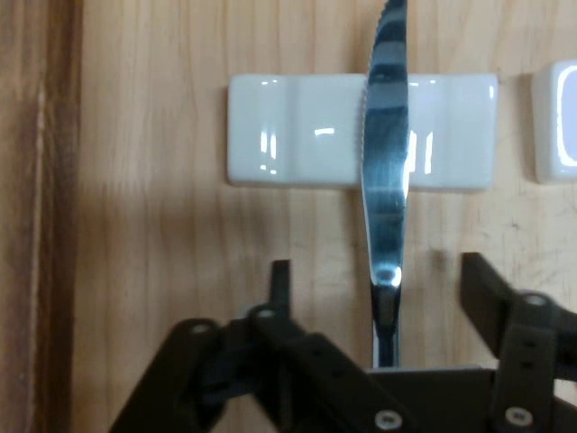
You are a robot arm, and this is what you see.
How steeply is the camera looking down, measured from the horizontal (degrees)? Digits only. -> 81
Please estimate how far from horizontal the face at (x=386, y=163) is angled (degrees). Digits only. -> 17
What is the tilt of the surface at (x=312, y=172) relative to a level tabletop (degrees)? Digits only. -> 20
